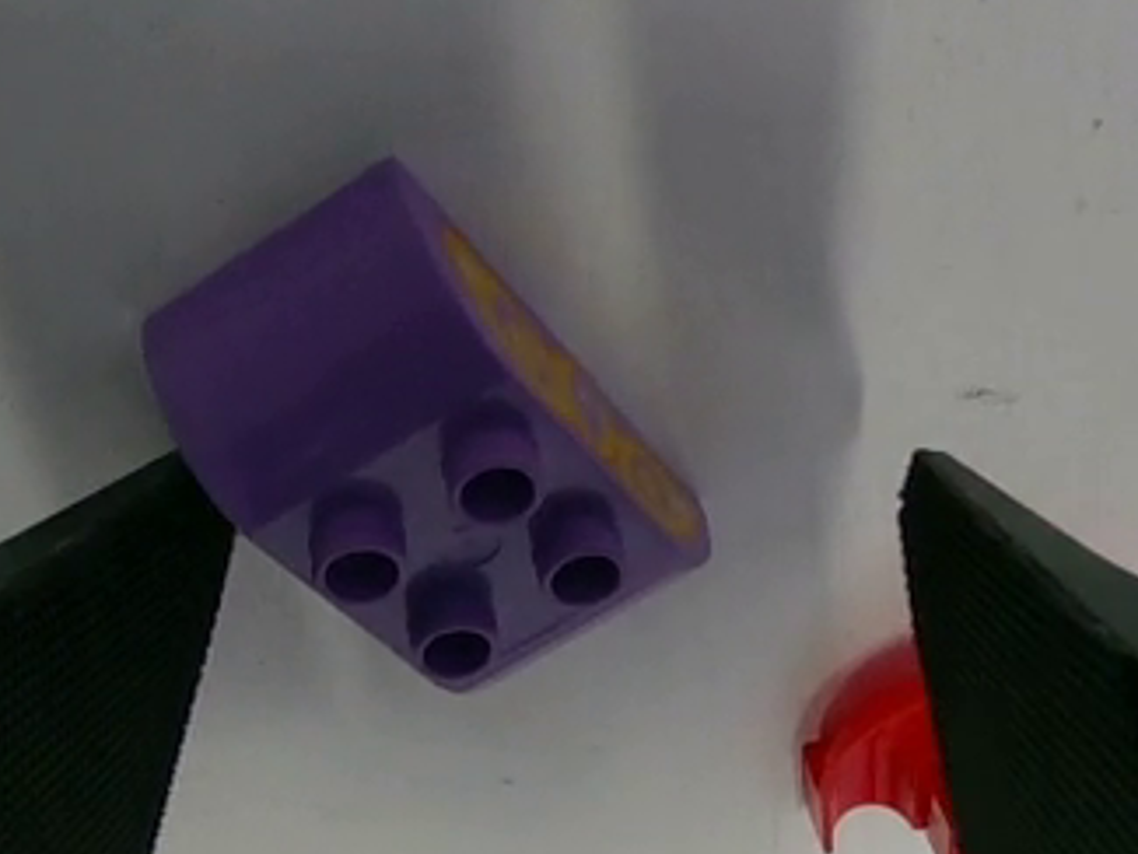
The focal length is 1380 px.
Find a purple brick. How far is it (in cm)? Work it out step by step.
Pixel: (379, 411)
Edges: (285, 564), (548, 332)
Size in pixels = √((548 - 285)² + (564 - 332)²) = 351 px
Physical size ≈ 3.4 cm
Depth = focal length · physical size / size in pixels = 1380 · 3.4 / 351 = 13.4 cm
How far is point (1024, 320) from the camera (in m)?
0.16
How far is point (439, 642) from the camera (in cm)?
14.3
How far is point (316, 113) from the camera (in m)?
0.12
